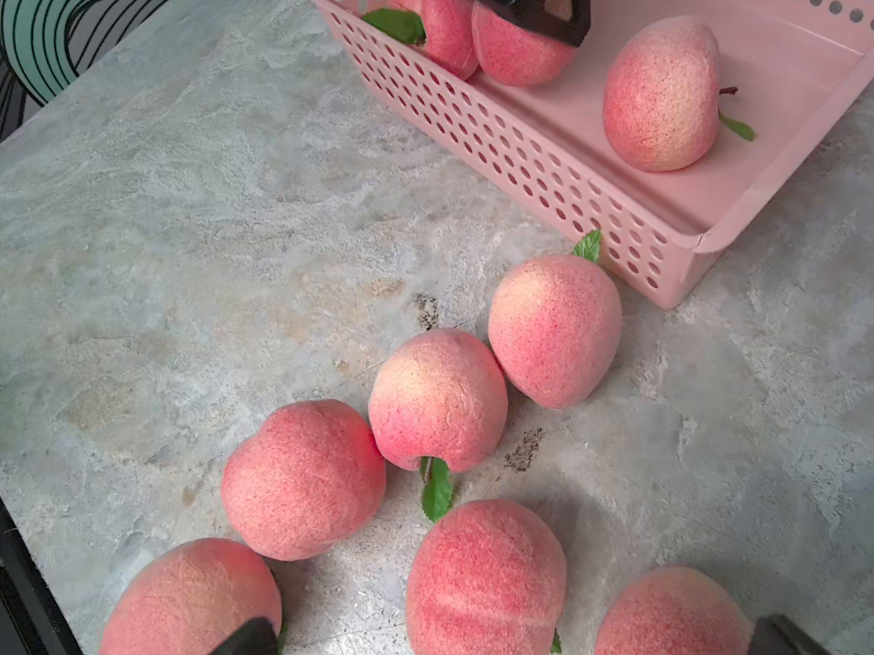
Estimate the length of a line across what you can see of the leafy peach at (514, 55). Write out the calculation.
Actual size ≈ 6.2 cm
Edges: (473, 36), (559, 76)
Size in the image = √((559 − 473)² + (76 − 36)²) = 95 px
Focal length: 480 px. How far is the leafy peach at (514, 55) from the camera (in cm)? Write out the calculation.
Depth = focal length × actual size / size in the image = 480 × 6.2 / 95 = 31.3 cm
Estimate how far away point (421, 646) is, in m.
0.204
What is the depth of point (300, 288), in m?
0.355
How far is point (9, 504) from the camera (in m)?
0.330
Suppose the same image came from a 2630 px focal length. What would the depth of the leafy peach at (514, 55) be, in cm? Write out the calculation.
Depth = focal length × actual size / size in the image = 2630 × 6.2 / 95 = 171.6 cm
